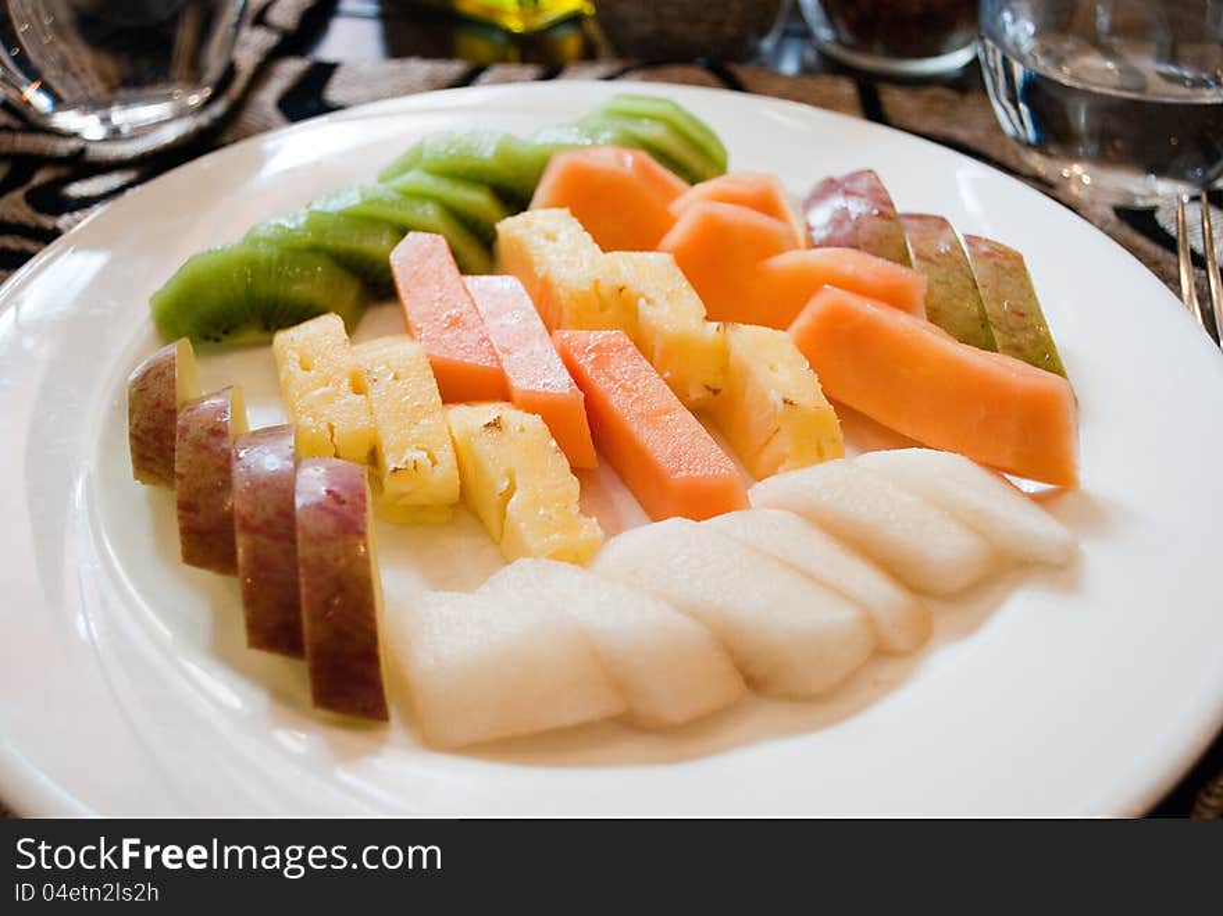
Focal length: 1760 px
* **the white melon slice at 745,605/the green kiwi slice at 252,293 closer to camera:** the white melon slice
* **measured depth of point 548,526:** 35 cm
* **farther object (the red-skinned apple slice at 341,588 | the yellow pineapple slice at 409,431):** the yellow pineapple slice
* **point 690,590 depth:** 33 cm
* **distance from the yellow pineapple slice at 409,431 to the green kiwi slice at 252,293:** 7 cm
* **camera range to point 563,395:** 38 cm
